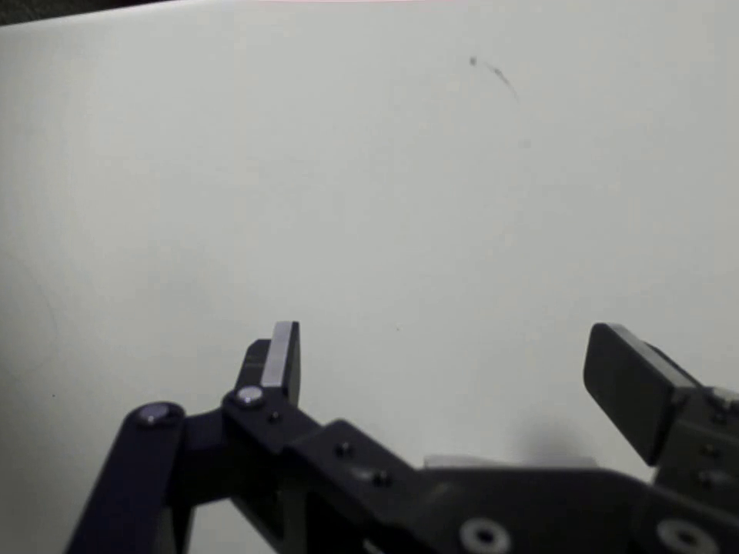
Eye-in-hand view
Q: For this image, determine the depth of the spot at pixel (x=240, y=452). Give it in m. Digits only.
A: 0.108
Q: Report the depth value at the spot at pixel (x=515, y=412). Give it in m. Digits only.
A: 0.279
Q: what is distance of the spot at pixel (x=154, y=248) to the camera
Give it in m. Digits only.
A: 0.294
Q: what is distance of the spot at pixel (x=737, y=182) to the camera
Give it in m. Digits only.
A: 0.219
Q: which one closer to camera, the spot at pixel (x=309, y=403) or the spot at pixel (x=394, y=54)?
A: spot at pixel (x=394, y=54)
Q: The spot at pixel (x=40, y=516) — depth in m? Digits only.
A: 0.414
